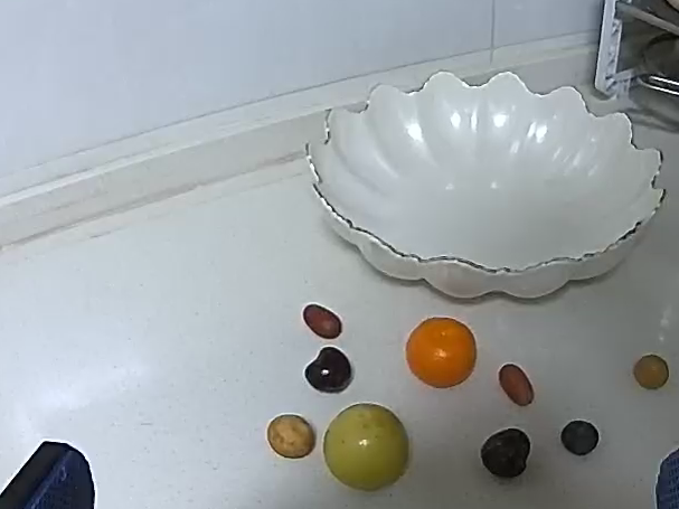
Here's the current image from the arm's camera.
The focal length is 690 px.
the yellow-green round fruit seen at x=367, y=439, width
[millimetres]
Roughly 46 millimetres.

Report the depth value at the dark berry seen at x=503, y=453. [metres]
Roughly 0.37 metres.

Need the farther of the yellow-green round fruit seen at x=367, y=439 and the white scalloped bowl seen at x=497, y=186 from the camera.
The white scalloped bowl.

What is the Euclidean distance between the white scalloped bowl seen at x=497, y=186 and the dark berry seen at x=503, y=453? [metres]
Roughly 0.29 metres.

